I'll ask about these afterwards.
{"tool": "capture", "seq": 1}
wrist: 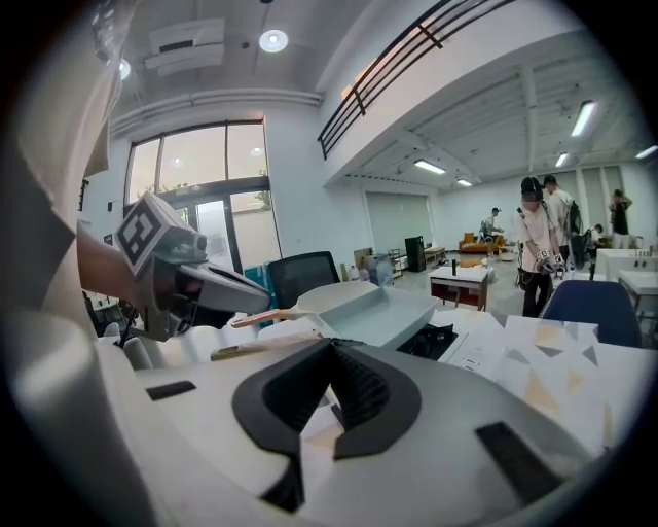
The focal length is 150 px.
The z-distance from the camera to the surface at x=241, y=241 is 3.08 m.
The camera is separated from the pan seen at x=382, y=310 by 0.35 m.
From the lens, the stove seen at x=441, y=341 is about 0.23 m away.
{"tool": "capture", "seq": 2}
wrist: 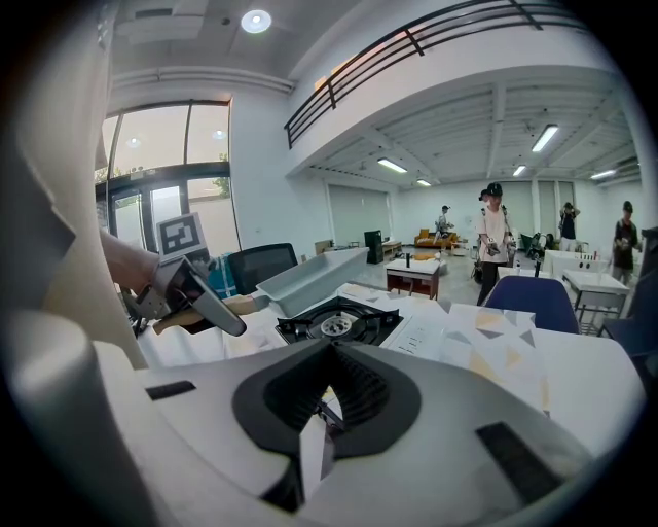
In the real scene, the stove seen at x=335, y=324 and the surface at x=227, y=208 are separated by 3.54 m, point to point.
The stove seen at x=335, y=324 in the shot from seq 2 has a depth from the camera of 0.33 m.
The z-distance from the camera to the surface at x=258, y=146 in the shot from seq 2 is 2.77 m.
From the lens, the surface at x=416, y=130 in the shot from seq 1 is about 1.89 m away.
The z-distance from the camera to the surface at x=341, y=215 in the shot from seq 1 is 3.69 m.
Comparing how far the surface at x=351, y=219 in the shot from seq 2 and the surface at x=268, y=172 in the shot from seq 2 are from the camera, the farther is the surface at x=351, y=219 in the shot from seq 2.
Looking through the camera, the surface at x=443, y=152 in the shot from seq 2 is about 2.74 m away.
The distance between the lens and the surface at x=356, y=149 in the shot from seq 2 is 2.84 m.
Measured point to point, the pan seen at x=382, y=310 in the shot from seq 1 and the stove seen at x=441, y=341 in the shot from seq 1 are 0.15 m apart.
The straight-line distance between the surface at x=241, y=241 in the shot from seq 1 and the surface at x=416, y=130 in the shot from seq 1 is 3.95 m.
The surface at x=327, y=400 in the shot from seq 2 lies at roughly 0.16 m from the camera.
